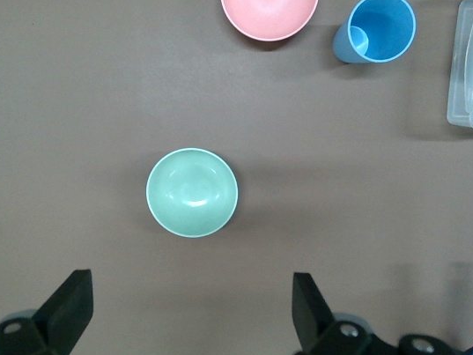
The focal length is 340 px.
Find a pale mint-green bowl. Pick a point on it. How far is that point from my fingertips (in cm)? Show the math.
Where the fingertips would meet: pixel (195, 279), depth ≈ 16.4 cm
Pale mint-green bowl: pixel (191, 191), depth ≈ 55.3 cm
Forward = object depth - fingertip depth = 55.3 - 16.4 = 38.9 cm
Right of the fingertips ≈ -3.2 cm
Down from the fingertips ≈ -0.1 cm
Total distance = √(forward² + right² + down²) = √(38.9² + (-3.2)² + (-0.1)²) = 39.0 cm
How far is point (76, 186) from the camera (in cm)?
56.2
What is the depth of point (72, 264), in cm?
57.9
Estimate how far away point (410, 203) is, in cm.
55.5
